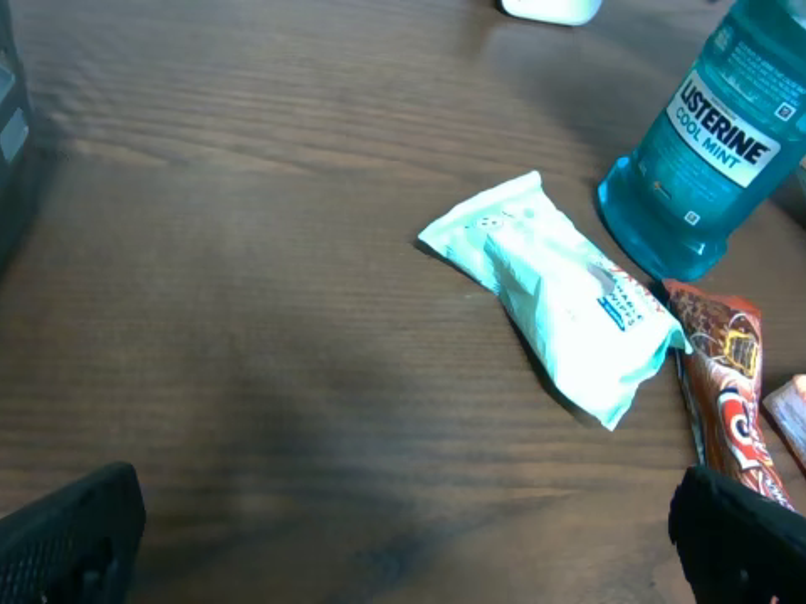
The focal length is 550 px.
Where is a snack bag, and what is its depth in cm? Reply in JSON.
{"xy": [598, 328], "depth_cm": 22.9}
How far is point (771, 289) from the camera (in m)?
0.32
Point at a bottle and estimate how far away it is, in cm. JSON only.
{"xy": [790, 59], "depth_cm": 20.6}
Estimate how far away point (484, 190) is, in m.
0.31
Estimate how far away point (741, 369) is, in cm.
23.8
